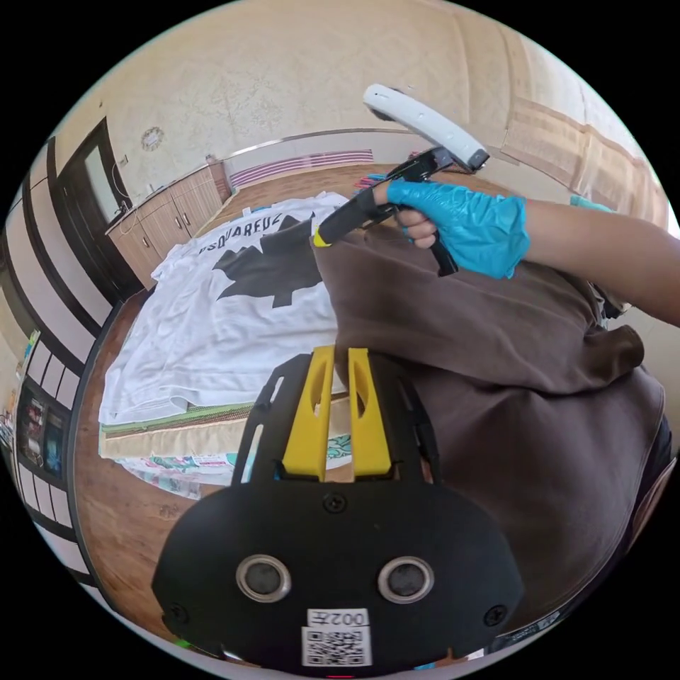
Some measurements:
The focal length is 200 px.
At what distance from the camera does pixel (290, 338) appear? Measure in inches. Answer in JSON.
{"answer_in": 9.6}
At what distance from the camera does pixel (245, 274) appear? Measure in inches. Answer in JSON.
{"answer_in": 13.3}
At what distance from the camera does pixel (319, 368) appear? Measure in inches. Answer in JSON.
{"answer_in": 4.1}
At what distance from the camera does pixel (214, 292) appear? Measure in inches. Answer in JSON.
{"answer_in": 12.0}
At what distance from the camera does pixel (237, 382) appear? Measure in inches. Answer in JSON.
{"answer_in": 8.0}
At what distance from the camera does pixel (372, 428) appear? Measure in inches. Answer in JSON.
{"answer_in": 2.9}
